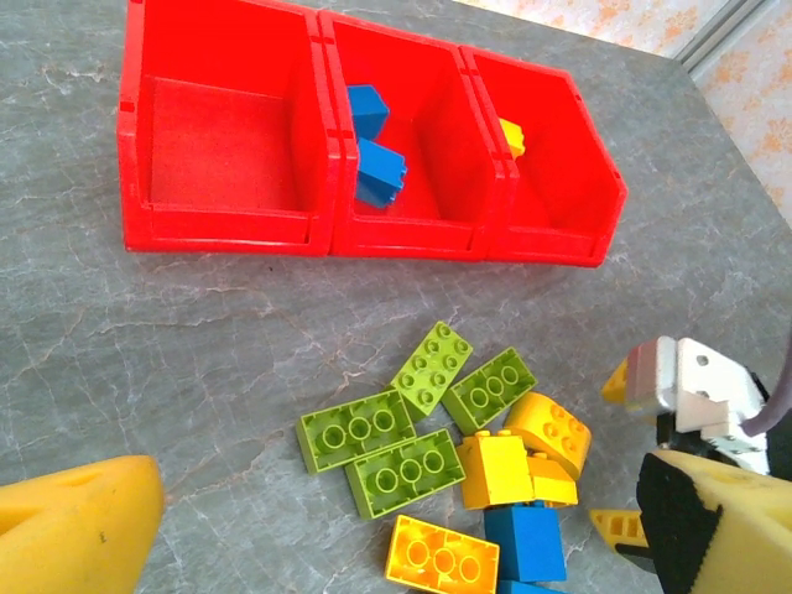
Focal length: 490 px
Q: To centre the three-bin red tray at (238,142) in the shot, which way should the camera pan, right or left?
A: left
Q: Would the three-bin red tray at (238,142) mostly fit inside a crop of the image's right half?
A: no
